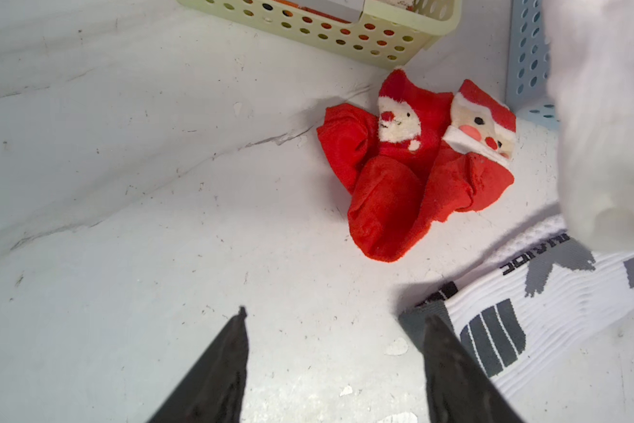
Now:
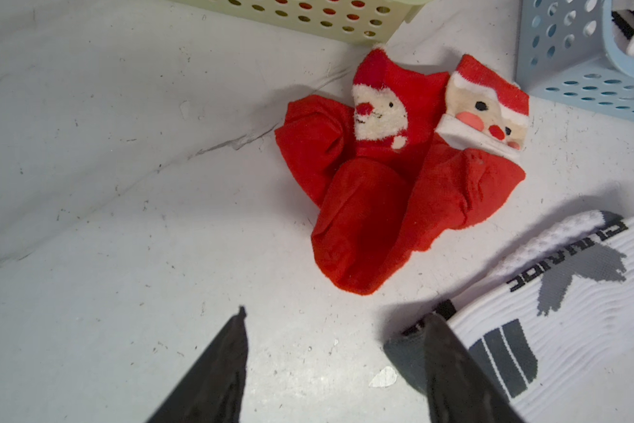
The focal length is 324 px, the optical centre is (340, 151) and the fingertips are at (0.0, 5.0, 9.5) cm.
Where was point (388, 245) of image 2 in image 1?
[409, 224]
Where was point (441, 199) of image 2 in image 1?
[453, 185]
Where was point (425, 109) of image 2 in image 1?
[434, 121]
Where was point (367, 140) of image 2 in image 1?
[389, 142]
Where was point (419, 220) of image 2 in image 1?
[437, 199]
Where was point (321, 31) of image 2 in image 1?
[351, 54]
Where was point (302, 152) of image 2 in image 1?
[338, 147]
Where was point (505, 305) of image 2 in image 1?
[499, 286]
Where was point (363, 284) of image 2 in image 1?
[389, 252]
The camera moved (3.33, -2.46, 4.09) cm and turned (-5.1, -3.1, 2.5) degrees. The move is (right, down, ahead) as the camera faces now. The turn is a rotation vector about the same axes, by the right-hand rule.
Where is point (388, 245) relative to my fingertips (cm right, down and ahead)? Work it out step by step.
Same point in image 1: (409, 224)
Lens distortion: small
Without the rotation = (409, 224) rotated by (5.1, 3.1, -2.5) degrees = (429, 192)
Disparity in y = 192 − 245 = -53 px
Pixels from centre = 192 − 151 = 41 px
Depth = (focal length × move down − pixels from centre × move ahead) ÷ disparity = (324 × (-2.46) − 41 × 4.09) ÷ (-53) = (-797.04 − 167.69) ÷ (-53) = -964.73 ÷ (-53) = 18.2 cm
Right of the camera ≈ 2.7 cm
Down from the camera ≈ 5.0 cm
Offset = (right, down, depth) − fingertips = (2.7, 5.0, 18.2) − (0.0, 5.0, 9.5) = (2.7, 0.0, 8.7) cm
Is that point where the fingertips would close? no
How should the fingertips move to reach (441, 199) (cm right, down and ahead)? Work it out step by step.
Same point in image 1: (453, 185)
Lens distortion: small
Without the rotation = (453, 185) rotated by (5.1, 3.1, -2.5) degrees = (473, 151)
Disparity in y = 151 − 199 = -48 px
Pixels from centre = 151 − 151 = 0 px
Depth = (focal length × move down − pixels from centre × move ahead) ÷ disparity = (324 × (-2.46) − 0 × 4.09) ÷ (-48) = (-797.04 − 0) ÷ (-48) = -797.04 ÷ (-48) = 16.6 cm
Right of the camera ≈ 5.2 cm
Down from the camera ≈ 2.3 cm
Offset = (right, down, depth) − fingertips = (5.2, 2.3, 16.6) − (0.0, 5.0, 9.5) = (5.2, -2.7, 7.1) cm
Is that point where the fingertips would close? no
